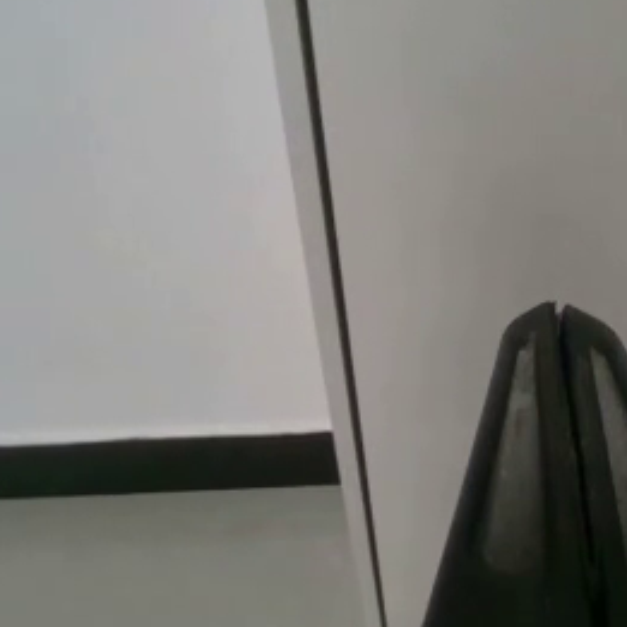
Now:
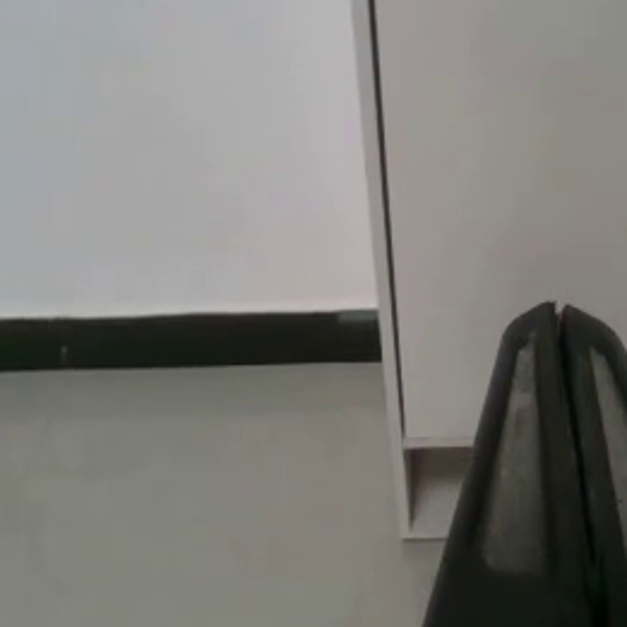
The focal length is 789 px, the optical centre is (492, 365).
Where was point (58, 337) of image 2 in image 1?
out of view
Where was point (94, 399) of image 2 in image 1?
[17, 542]
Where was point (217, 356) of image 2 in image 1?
[167, 483]
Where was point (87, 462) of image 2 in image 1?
out of view
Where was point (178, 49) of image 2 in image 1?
[96, 143]
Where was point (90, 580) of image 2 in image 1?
out of view
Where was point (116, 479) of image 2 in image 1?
out of view
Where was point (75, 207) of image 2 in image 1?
out of view
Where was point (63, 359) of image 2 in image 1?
out of view
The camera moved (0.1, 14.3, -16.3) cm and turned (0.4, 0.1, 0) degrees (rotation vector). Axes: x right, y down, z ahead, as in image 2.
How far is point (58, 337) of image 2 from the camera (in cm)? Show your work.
Same point in image 1: out of view, so can't triangulate
Estimated depth: about 96.3 cm
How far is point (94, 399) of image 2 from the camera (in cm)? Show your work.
Same point in image 1: (17, 542)
Lens distortion: small
Corrected for the turn = (17, 542) rotated by (-0.4, -0.1, 0) degrees = (14, 548)
Shift in y = 548 - 399 = 149 px
Pixels from centre = 548 - 365 = 183 px
Depth = (focal length * move down - pixels from centre * move ahead) / shift = (789 * 14.3 - 183 * (-16.3)) / 149 = (11282.7 - (-2982.9)) / 149 = 14265.6 / 149 = 95.7 cm
